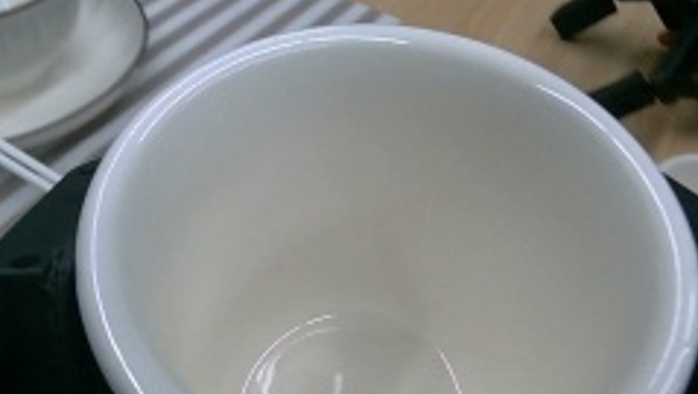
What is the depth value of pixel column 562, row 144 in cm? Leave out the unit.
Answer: 9.5
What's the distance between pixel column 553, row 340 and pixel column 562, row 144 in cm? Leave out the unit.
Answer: 2.9
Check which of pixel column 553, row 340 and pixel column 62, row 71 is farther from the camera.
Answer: pixel column 62, row 71
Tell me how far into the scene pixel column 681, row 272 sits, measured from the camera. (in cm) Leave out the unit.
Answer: 7.7
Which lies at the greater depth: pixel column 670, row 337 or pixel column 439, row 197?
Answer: pixel column 439, row 197
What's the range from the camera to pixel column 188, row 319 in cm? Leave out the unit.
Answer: 9.8
